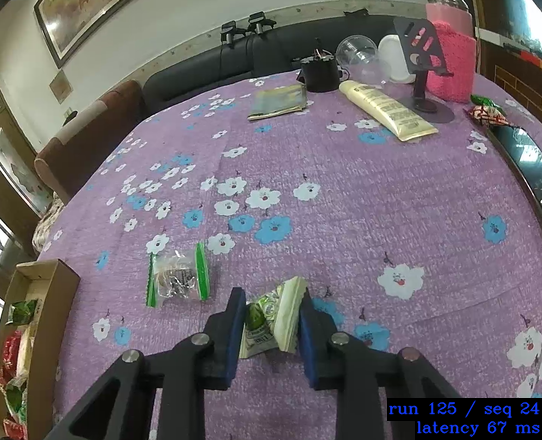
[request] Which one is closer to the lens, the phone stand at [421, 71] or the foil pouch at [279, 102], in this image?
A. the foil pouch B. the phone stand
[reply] B. the phone stand
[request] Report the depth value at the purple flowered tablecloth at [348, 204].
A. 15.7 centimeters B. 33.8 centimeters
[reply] A. 15.7 centimeters
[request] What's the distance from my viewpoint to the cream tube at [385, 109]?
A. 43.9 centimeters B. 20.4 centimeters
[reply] B. 20.4 centimeters
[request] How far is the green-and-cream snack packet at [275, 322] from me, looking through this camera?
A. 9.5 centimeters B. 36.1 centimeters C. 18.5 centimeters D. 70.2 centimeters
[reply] A. 9.5 centimeters
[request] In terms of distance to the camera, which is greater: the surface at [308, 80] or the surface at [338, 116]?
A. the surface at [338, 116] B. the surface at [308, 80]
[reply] B. the surface at [308, 80]
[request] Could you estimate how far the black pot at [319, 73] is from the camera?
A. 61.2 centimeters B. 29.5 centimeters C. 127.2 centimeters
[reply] B. 29.5 centimeters
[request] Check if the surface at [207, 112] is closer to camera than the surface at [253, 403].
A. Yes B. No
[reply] B. No
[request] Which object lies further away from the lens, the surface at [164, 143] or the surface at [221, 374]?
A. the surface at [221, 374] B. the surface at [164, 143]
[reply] B. the surface at [164, 143]
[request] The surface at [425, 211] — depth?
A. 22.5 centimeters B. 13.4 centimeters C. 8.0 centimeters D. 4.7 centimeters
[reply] B. 13.4 centimeters
